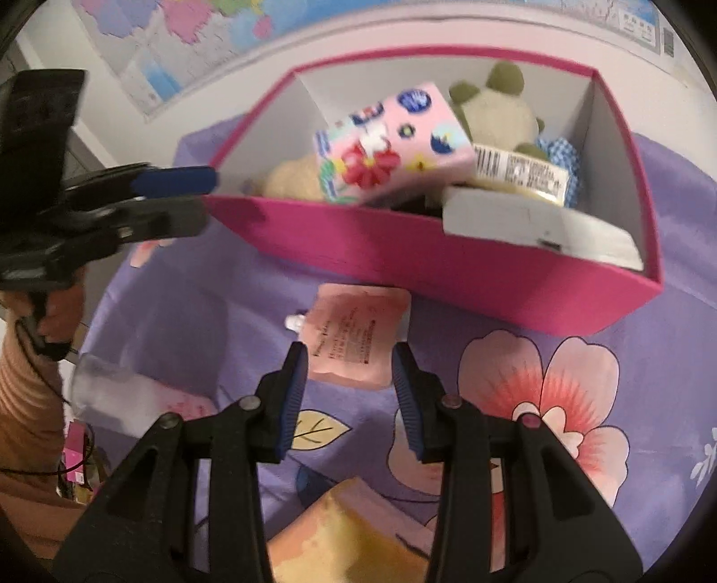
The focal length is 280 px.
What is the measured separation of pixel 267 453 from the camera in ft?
0.21

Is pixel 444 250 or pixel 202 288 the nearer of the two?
pixel 444 250

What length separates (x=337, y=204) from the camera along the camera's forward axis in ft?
0.37

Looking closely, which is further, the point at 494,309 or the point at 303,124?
the point at 303,124

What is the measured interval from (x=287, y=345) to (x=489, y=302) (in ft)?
0.46

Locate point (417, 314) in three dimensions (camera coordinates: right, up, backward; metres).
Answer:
(0.045, -0.021, -0.174)

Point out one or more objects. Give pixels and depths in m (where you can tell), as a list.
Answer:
- pink spouted pouch (356, 334): 0.162 m
- white spout (295, 321): 0.193 m
- magenta box (403, 251): 0.125 m
- purple floral bedsheet (672, 358)

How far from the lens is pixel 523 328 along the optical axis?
145 mm

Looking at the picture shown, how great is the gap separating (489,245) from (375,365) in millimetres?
90

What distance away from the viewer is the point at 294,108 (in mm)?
240

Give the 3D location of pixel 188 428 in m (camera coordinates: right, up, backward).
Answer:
(-0.050, -0.046, -0.067)

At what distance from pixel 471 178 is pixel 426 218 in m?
0.06

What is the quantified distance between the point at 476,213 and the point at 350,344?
0.359ft

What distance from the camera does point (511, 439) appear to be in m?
0.06

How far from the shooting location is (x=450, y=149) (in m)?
0.10

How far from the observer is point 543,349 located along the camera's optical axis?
13.4 cm

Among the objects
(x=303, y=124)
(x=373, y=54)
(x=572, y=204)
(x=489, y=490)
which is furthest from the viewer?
(x=303, y=124)

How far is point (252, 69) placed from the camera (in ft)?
0.90
